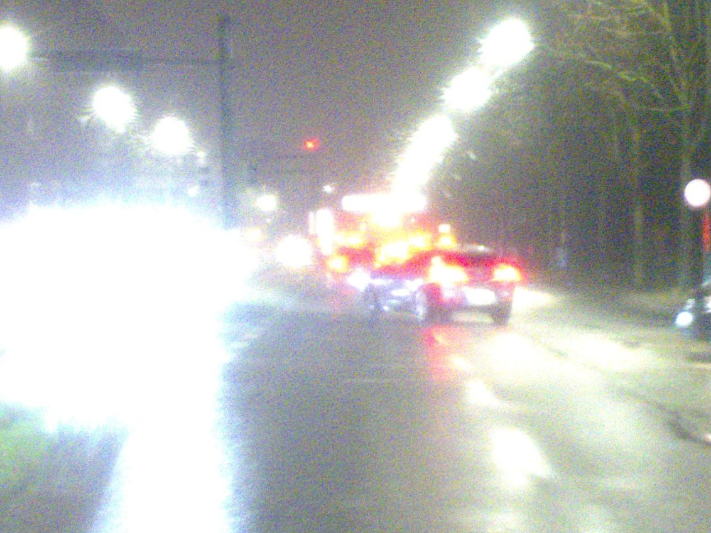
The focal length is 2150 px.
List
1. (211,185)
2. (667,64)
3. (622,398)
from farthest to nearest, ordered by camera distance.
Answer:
(667,64), (211,185), (622,398)

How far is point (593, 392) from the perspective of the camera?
72.0 ft

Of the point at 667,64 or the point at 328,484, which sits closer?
the point at 328,484

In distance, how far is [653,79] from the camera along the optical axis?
5734cm

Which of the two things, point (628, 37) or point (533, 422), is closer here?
point (533, 422)

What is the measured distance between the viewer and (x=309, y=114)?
1664 inches

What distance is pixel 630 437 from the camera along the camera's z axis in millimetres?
17069

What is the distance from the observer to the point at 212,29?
41.8m

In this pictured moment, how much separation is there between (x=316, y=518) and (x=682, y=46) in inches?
1940

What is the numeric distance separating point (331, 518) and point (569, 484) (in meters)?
2.50

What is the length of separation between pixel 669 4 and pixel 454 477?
44788 mm

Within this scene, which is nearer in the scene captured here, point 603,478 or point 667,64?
point 603,478

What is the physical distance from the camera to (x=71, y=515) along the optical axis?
12403 mm

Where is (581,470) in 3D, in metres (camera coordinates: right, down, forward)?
(1.57, 1.41, 14.90)

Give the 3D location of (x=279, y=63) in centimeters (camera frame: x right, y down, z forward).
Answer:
(-149, -396, 4218)

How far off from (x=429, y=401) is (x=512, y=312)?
20279 mm

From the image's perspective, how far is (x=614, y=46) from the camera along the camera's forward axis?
5656 centimetres

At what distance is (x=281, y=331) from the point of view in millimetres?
42302

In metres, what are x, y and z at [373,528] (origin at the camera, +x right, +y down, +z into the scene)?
(0.10, 1.43, 11.79)

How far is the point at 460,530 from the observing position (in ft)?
38.9

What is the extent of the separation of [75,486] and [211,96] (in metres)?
28.7

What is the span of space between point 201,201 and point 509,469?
27830mm

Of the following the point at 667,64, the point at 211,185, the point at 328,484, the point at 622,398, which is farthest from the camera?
the point at 667,64
